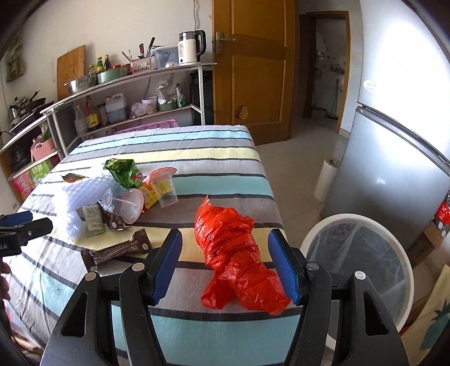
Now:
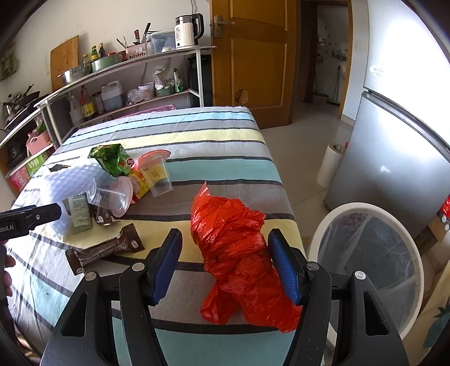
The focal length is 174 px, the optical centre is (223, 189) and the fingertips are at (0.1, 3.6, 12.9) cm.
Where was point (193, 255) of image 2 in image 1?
[195, 256]
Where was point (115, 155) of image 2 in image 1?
[127, 169]
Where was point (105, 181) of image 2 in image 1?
[117, 192]
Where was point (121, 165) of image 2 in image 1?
[133, 178]
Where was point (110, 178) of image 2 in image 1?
[121, 189]
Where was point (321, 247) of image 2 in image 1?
[310, 255]
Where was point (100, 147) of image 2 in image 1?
[115, 161]
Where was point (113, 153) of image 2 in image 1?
[126, 167]
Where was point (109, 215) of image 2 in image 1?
[121, 222]
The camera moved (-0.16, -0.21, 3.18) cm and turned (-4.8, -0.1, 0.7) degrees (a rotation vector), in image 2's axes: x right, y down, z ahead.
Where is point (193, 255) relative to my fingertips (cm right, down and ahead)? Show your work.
Same point in image 1: (195, 256)
Lens distortion: small
Without the rotation = (195, 256) rotated by (4.8, 0.1, -0.7) degrees = (197, 240)
Parallax in y = 240 − 255 = -15 px
Pixels from centre = 240 − 189 = 51 px
Depth = (focal length × move down − pixels from centre × move ahead) / parallax = (174 × (-0.21) − 51 × 3.18) / (-15) = (-36.54 − 162.18) / (-15) = -198.72 / (-15) = 13.2 cm
Right of the camera ≈ -2.5 cm
Down from the camera ≈ 5.4 cm
From the fingertips = (right, down, depth) − fingertips = (-2.5, 5.4, 13.2) − (0.1, 3.6, 12.9) = (-2.6, 1.8, 0.3) cm
Between the fingers? maybe
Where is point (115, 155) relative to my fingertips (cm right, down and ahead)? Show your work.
Same point in image 1: (127, 169)
Lens distortion: too large to triangulate
Depth by eye ≈ 18.1 cm
Right of the camera ≈ -13.3 cm
Down from the camera ≈ -4.2 cm
From the fingertips = (right, down, depth) − fingertips = (-13.3, -4.2, 18.1) − (0.1, 3.6, 12.9) = (-13.4, -7.8, 5.2) cm
Between the fingers? no
